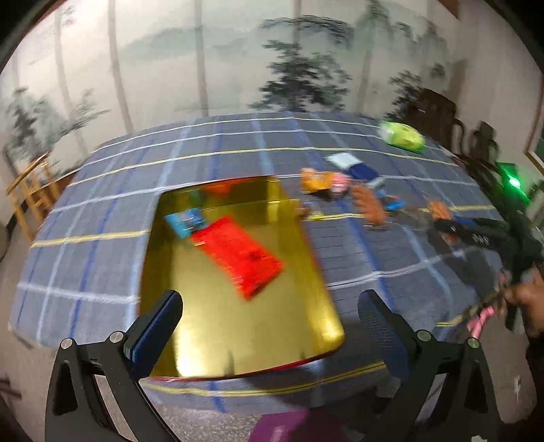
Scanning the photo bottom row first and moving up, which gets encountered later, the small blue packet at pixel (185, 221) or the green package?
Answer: the green package
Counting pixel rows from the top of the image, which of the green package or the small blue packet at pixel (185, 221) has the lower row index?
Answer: the green package
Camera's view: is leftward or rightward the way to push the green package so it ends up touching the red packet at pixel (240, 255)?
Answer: leftward
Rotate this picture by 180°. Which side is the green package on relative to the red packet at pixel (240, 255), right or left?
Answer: left
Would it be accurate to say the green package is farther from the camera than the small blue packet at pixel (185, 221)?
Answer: yes
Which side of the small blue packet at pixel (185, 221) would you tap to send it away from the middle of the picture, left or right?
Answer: right
